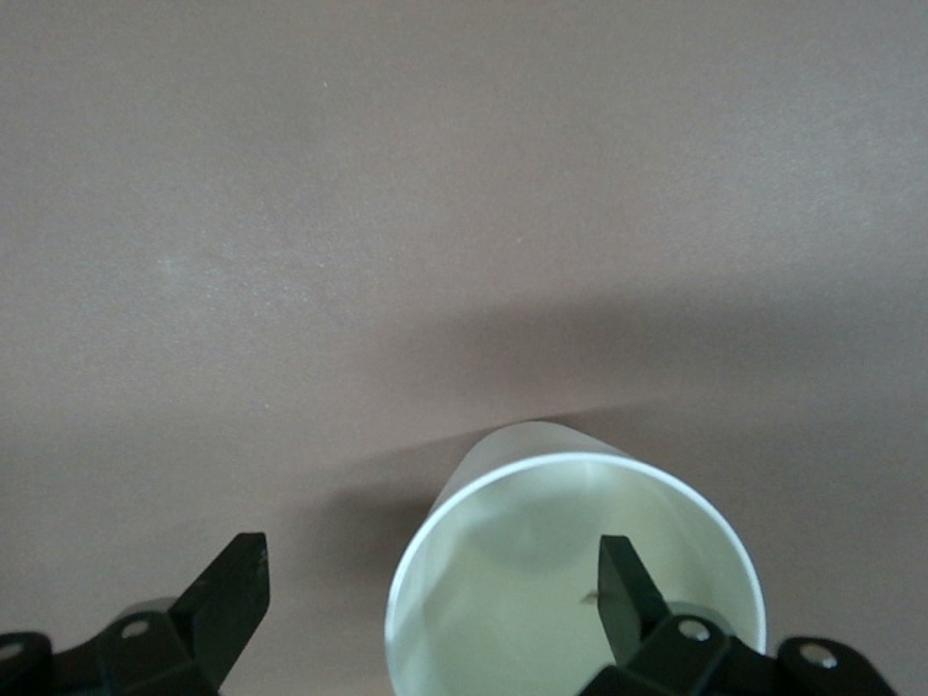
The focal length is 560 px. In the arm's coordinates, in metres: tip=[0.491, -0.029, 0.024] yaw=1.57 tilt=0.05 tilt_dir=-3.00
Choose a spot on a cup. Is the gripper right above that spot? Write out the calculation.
Cup: at (490, 612)
Where the gripper would land: (433, 566)
Error right in the picture ≈ 0.016 m
Error up in the picture ≈ -0.020 m
Picture right, in the arm's axes = (cos(yaw), sin(yaw)) = (cos(1.57), sin(1.57)) = (0.001, 1.000)
Picture up, in the arm's axes = (-sin(yaw), cos(yaw)) = (-1.000, 0.001)
Move = error right × picture right + error up × picture up = 0.016 × (0.001, 1.000) + (-0.020) × (-1.000, 0.001) = (0.020, 0.016) m
Goal = tip + move = (0.491, -0.029) + (0.020, 0.016) = (0.511, -0.013) m
Length of the move = √(0.020² + 0.016²) = 0.026 m
Lined up (within 0.02 m)? 0.026 ≥ 0.02, so no
